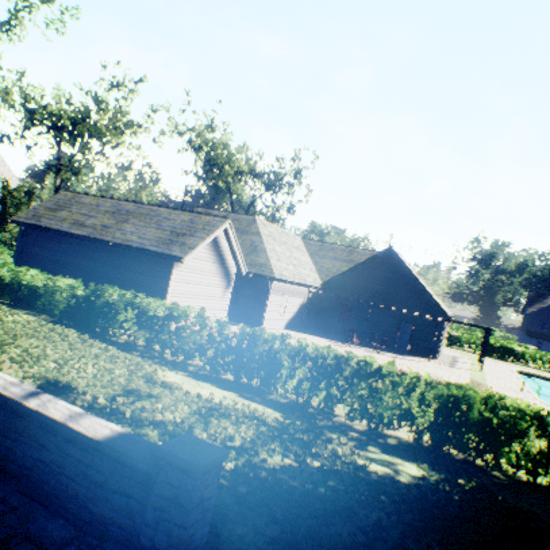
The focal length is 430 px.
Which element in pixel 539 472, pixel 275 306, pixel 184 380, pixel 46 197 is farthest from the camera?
pixel 46 197

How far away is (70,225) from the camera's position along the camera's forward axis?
21.6 meters

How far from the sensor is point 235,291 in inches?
1143

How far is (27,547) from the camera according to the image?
3.34 m

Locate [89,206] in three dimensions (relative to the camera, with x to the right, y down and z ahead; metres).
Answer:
(-9.90, -3.63, 23.32)

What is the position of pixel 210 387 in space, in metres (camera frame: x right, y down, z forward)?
(-1.80, 3.12, 11.84)

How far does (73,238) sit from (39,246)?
2386 millimetres

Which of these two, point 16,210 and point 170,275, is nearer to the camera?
point 170,275

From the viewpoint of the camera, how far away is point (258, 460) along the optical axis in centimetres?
692

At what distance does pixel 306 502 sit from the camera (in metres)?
5.63

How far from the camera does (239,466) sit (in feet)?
20.3

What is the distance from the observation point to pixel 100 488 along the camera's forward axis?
12.3 ft

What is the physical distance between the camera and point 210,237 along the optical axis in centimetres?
1946

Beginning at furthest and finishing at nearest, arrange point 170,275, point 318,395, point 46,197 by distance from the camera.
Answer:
point 46,197 → point 170,275 → point 318,395

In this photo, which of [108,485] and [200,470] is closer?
[200,470]

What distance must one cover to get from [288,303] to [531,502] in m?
22.3

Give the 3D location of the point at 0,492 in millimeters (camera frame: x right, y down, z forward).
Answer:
(-2559, 2035, 3962)

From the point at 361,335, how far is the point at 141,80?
24.6m

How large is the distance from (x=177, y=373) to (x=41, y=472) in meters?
8.44

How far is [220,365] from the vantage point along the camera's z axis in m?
13.8

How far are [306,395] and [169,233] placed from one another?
35.0ft

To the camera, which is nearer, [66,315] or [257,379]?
[257,379]

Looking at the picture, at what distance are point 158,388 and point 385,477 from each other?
16.8 ft
